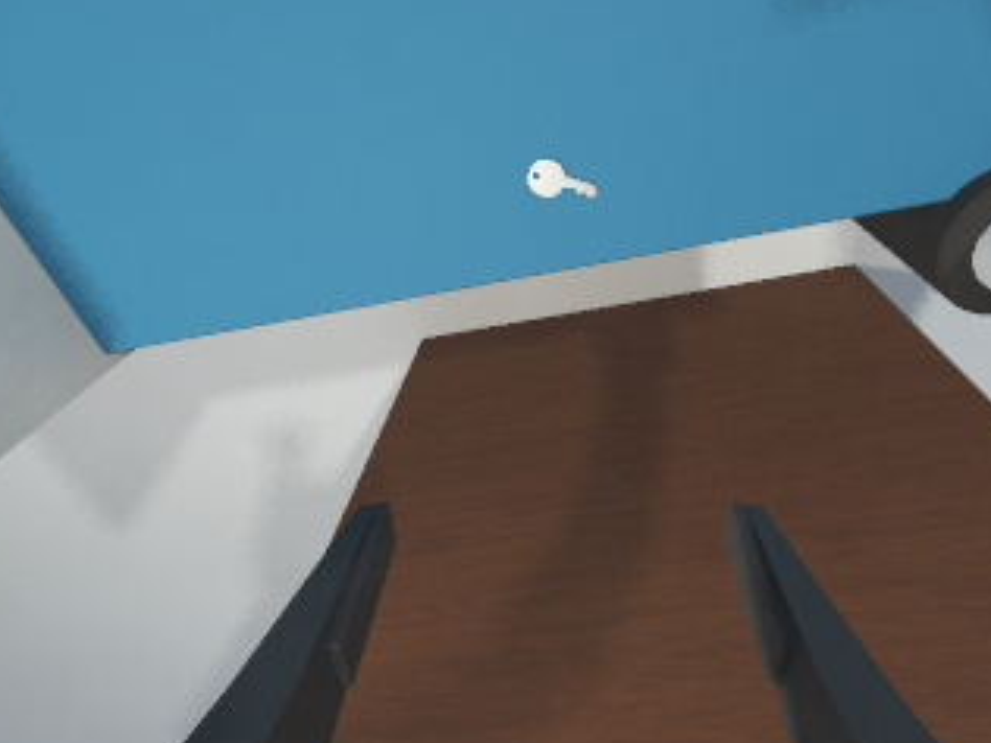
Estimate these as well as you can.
Along the line the hand is pointing, how far ahead of the fingertips does the key @ (556, 180) lie? Answer in centimetres. Format: JSON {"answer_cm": 27.3}
fingertips—the point at (283, 142) distance? Answer in centimetres. Format: JSON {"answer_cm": 32.3}
In which lateral direction, left or right, does the point at (368, 202) sit relative to the gripper? Format: JSON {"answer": "left"}
Moving forward 56 centimetres along where it's aimed, does the hand stay short of the point at (368, 202)? Format: JSON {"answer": false}
